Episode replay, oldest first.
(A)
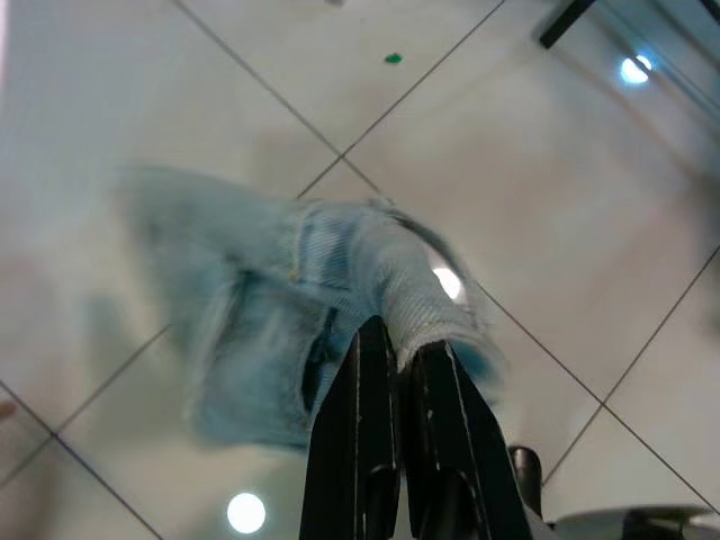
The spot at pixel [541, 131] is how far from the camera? The camera is 33.7 in from the spot at pixel [541, 131].
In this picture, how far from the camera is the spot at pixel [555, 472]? About 28.5 in.
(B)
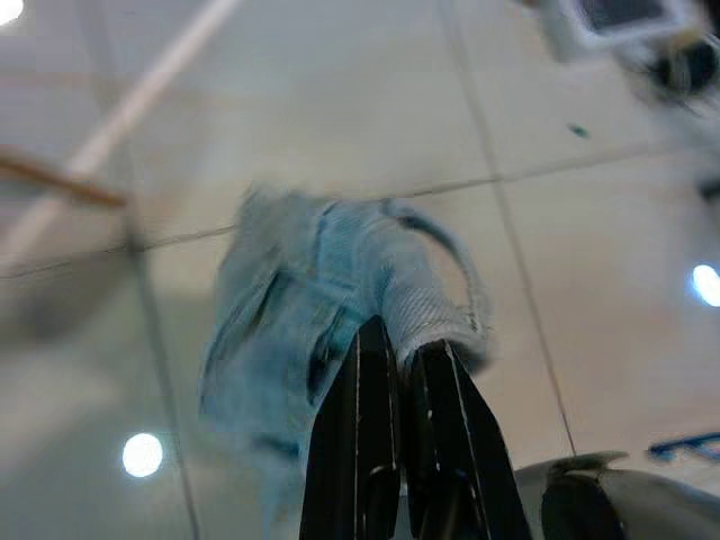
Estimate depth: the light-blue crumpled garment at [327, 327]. The depth is 5.7 in.
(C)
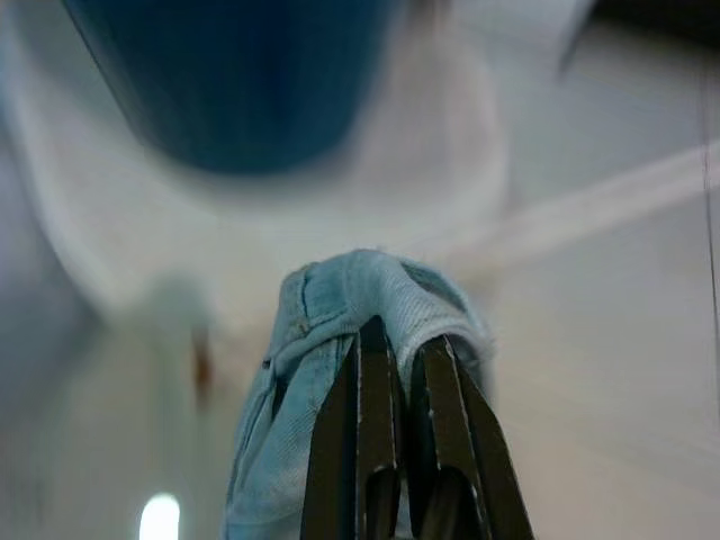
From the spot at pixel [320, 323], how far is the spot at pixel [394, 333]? Roughly 1.9 in.
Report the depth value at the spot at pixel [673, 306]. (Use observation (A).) About 32.5 in from the camera.
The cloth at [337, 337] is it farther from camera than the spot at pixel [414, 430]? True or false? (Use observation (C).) True.
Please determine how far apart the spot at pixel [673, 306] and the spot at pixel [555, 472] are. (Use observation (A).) Just about 14.8 in.
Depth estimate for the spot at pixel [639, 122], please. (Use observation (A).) The camera is 35.0 in from the spot at pixel [639, 122].
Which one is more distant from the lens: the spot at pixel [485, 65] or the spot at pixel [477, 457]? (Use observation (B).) The farther one is the spot at pixel [485, 65].
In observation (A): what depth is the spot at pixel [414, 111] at Maybe 32.5 in.
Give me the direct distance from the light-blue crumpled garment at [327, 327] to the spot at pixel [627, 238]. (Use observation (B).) It comes to 35.8 in.
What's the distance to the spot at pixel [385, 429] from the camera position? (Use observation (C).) Its depth is about 2.9 in.
